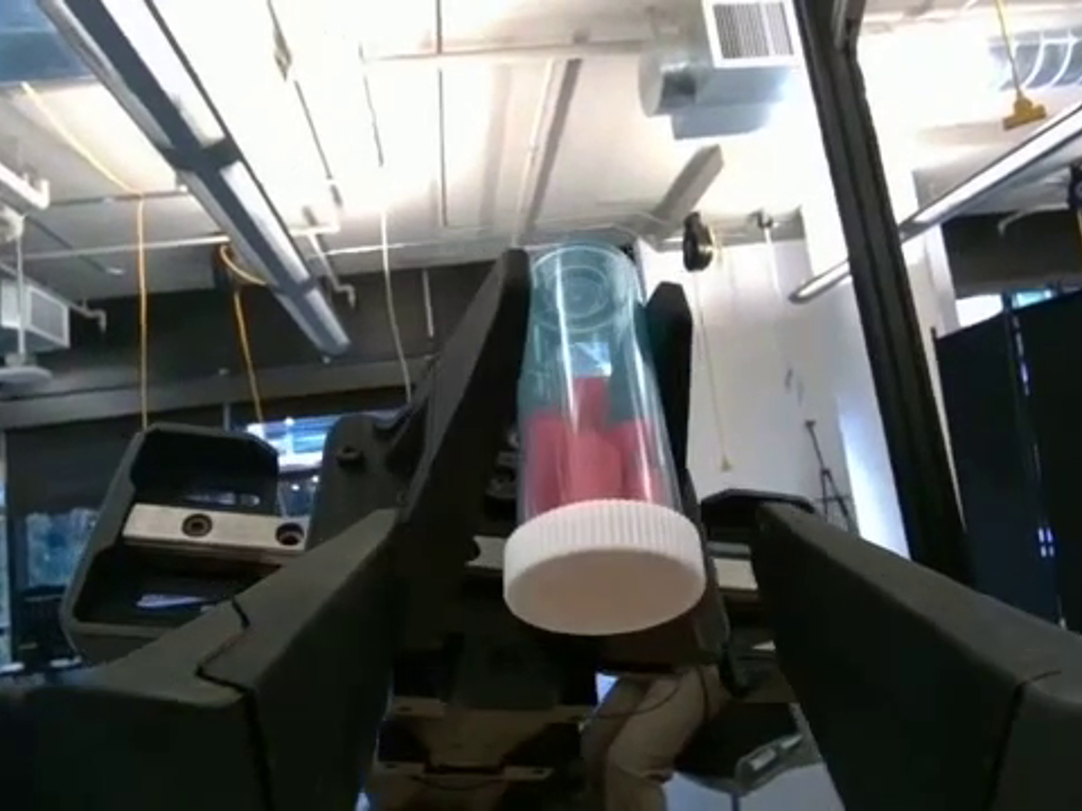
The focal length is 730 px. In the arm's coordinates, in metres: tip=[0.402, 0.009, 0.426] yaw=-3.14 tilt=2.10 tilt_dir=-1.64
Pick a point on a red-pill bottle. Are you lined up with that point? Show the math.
Red-pill bottle: at (598, 460)
Where the gripper would land, going straight down: (577, 540)
Gap right in the image ≈ 0.003 m
Gap up in the image ≈ -0.011 m (as if seen from straight overhead; perspective puts the point's pixel above the landing spot)
Image right, in the arm's axes = (cos(yaw), sin(yaw)) = (cos(-3.14), sin(-3.14)) = (-1.000, -0.002)
Image up, in the arm's axes = (-sin(yaw), cos(yaw)) = (0.002, -1.000)
Move = gap right × image right + gap up × image up = 0.003 × (-1.000, -0.002) + (-0.011) × (0.002, -1.000) = (-0.003, 0.011) m
Goal = tip + move = (0.402, 0.009) + (-0.003, 0.011) = (0.399, 0.020) m
Length of the move = √((-0.003)² + 0.011²) = 0.011 m
Lined up (within 0.02 m)? 0.011 < 0.02, so yes
